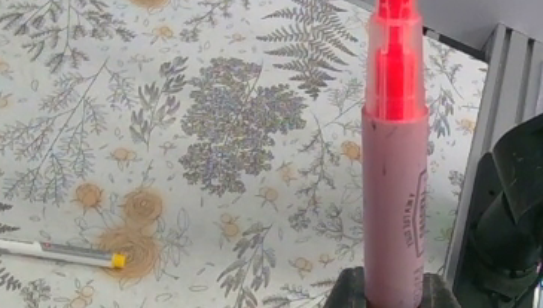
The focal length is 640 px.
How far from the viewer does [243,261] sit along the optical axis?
0.50 m

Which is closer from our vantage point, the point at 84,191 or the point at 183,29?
the point at 84,191

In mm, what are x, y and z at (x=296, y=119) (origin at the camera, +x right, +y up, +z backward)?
(26, 31, -594)

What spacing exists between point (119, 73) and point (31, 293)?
20.9 centimetres

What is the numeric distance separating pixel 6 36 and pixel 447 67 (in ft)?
1.35

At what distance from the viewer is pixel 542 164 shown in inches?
16.81

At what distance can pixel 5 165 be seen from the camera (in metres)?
0.52

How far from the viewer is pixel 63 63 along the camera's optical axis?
586 millimetres

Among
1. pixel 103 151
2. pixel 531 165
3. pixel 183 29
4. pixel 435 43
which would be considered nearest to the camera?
pixel 531 165

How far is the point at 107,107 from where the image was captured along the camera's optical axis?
56.6cm

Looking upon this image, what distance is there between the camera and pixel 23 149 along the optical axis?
52.8cm

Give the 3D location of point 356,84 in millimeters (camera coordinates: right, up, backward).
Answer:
(86, 69, -636)

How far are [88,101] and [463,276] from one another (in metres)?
0.34

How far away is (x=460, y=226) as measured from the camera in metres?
0.55

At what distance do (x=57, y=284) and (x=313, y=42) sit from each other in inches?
13.20

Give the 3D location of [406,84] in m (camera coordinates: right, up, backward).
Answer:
(0.021, 0.011, -0.098)

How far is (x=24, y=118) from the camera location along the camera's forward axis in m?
0.55

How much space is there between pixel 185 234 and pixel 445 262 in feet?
0.70

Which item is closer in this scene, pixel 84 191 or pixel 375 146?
pixel 375 146

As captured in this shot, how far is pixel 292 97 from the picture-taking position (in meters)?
0.61

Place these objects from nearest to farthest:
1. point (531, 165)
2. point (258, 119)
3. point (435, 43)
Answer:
point (531, 165) → point (258, 119) → point (435, 43)

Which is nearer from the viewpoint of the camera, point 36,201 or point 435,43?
point 36,201

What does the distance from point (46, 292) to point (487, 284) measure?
1.071 feet
